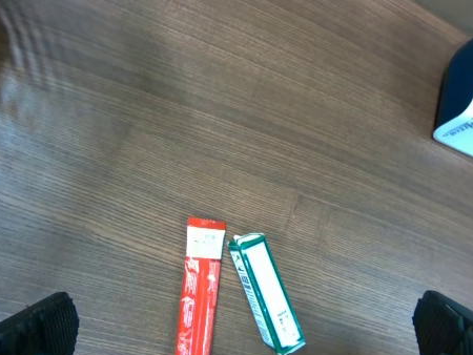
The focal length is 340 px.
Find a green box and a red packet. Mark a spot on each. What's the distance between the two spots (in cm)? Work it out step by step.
Green box: at (275, 318), depth ≈ 26.8 cm
Red packet: at (206, 230), depth ≈ 28.9 cm
Gap across the image ≈ 8.8 cm
Depth gap = 28.9 - 26.8 = 2.1 cm
Total distance = √(gap across the image² + depth gap²) = √(8.8² + 2.1²) = 9.0 cm
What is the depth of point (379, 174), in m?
0.357
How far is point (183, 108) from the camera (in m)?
0.307
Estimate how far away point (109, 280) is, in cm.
26.9
